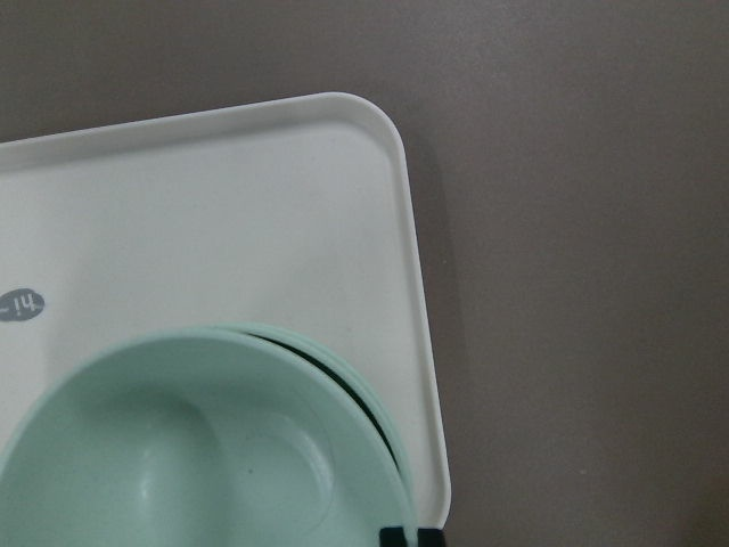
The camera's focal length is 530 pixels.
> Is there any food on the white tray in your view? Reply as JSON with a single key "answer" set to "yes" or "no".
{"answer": "no"}
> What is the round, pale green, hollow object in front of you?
It is a bowl.
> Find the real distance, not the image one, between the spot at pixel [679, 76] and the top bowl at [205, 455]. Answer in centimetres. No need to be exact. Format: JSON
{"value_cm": 28}
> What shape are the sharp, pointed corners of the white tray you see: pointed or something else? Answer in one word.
Rounded
